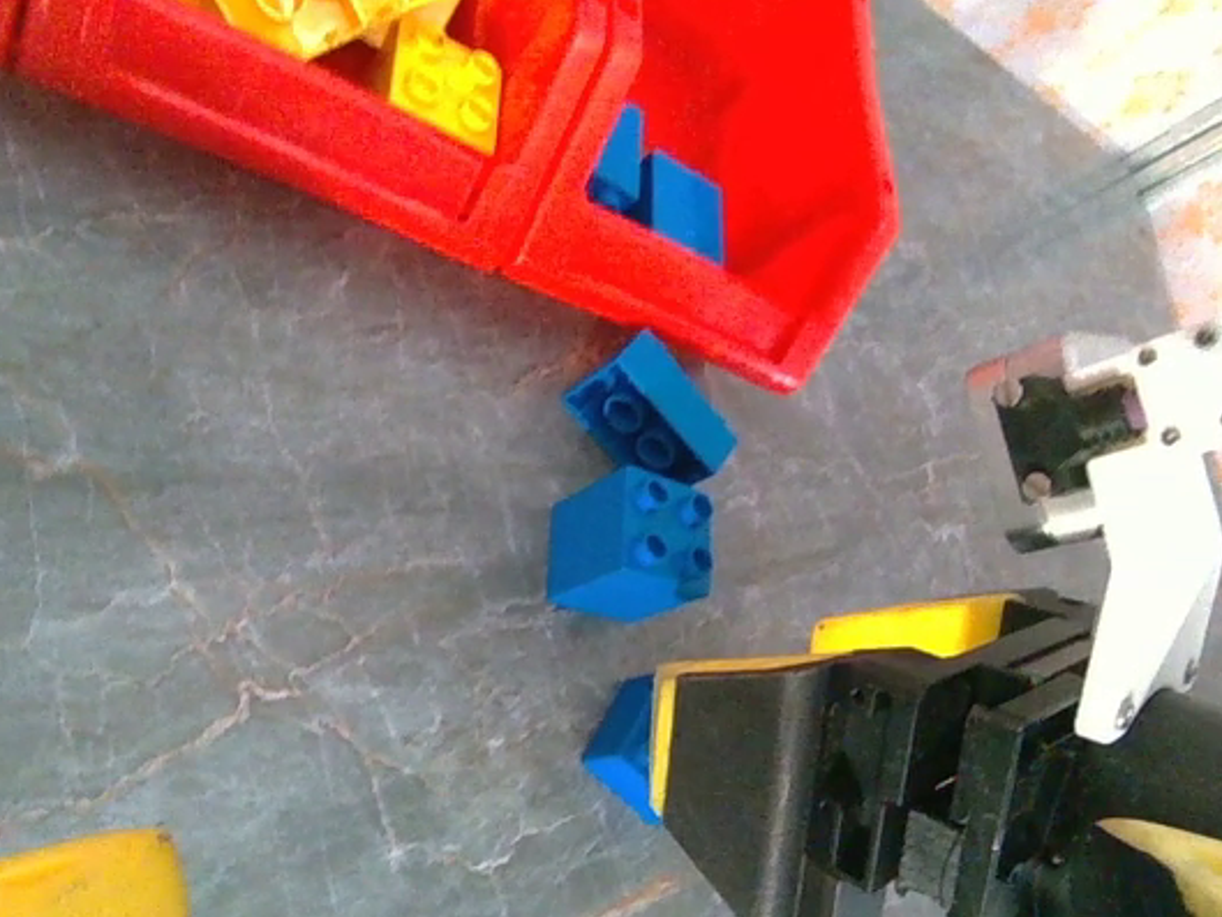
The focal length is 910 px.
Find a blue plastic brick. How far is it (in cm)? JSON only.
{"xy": [629, 539], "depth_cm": 24.7}
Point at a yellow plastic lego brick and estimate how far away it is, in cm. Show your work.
Pixel: (444, 81)
Edge pixels: (382, 51), (498, 109)
Apparent span = √((498 − 382)² + (109 − 51)²) = 130 px
Actual span ≈ 3.3 cm
Depth = focal length × actual span ÷ apparent span = 910 × 3.3 ÷ 130 = 23.1 cm
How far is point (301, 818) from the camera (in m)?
0.212
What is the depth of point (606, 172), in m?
0.287
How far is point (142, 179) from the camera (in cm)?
23.2
